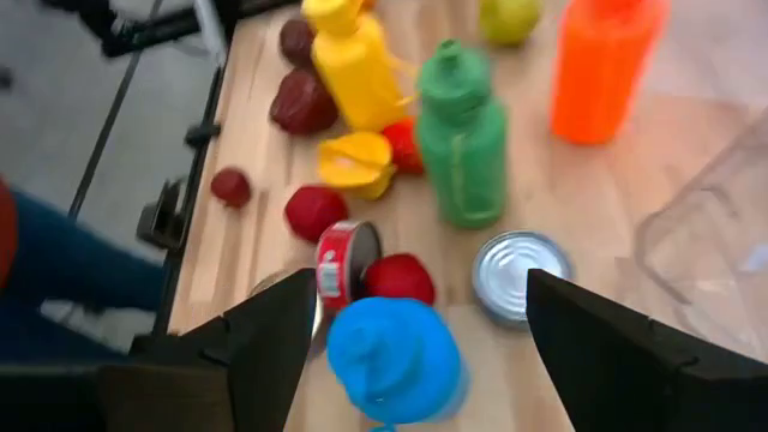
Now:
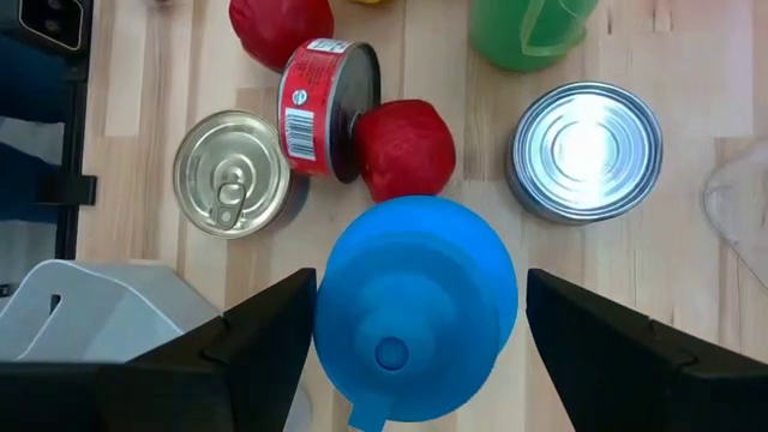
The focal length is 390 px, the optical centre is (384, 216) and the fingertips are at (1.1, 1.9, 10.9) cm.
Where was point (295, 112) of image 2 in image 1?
[326, 266]
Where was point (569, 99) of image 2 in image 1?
[504, 242]
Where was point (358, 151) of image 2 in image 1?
[368, 288]
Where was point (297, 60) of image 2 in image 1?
[325, 236]
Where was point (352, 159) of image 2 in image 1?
[364, 293]
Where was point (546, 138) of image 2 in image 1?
[496, 268]
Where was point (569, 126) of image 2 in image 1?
[509, 259]
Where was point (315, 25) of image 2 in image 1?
[336, 214]
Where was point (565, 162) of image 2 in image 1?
[511, 283]
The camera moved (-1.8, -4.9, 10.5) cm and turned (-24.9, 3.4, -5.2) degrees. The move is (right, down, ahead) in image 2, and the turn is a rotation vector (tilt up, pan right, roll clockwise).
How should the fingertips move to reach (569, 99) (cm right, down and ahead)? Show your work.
In image 1: (504, 242)
Lens distortion: small
Without the rotation = (504, 242) rotated by (24.9, -3.4, 5.2) degrees = (490, 78)
Shift in x = 490 - 569 = -79 px
Pixels from centre = 490 - 384 = 106 px
Depth = (focal length · move right - pixels from centre · move ahead) / shift = (390 · (-1.8) - 106 · 10.5) / (-79) = (-702 - 1113) / (-79) = -1815 / (-79) = 23.0 cm
Right of the camera ≈ 11.0 cm
Down from the camera ≈ -7.0 cm
From the fingertips = (right, down, depth) - fingertips = (11.0, -7.0, 23.0) - (1.1, 1.9, 10.9) = (9.9, -8.9, 12.1) cm
Between the fingers? no
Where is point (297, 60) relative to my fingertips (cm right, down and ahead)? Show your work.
In image 1: (325, 236)
Lens distortion: small
Without the rotation = (325, 236) rotated by (24.9, -3.4, 5.2) degrees = (302, 51)
Shift in y = 51 - 60 = -9 px, too small to triangulate
Depth by eye ≈ 21.0 cm
Right of the camera = (x - centre x) · depth / focal length = (297 - 384) · 21.0 / 390 = -4.7 cm
Down from the camera = (y - centre y) · depth / focal length = (60 - 216) · 21.0 / 390 = -8.4 cm
From the fingertips = (right, down, depth) - fingertips = (-4.7, -8.4, 21.0) - (1.1, 1.9, 10.9) = (-5.8, -10.3, 10.1) cm
Between the fingers? no
